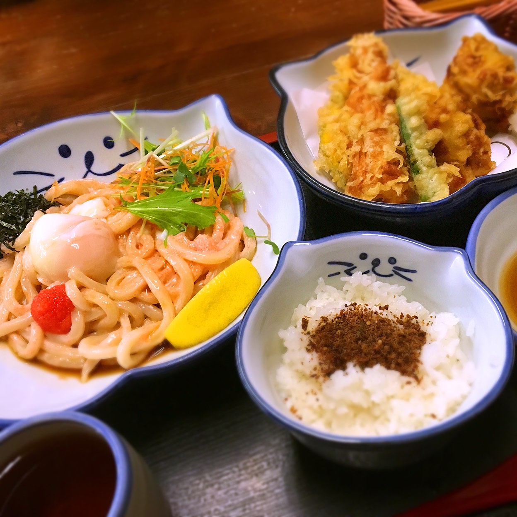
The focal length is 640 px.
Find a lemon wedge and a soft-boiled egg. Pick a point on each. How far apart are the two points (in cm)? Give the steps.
Lemon wedge: at (214, 305), depth: about 29.2 cm
Soft-boiled egg: at (72, 246), depth: about 31.4 cm
Difference in the image plane: about 7.6 cm
Depth difference = 31.4 - 29.2 = 2.2 cm
Distance = sqrt(difference in the image plane^2 + depth difference^2) = sqrt(7.6^2 + 2.2^2) = 7.9 cm
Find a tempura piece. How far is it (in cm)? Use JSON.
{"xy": [363, 127], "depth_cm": 35.1}
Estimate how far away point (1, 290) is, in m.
0.327
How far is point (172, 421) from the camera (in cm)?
27.9
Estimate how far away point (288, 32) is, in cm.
49.1
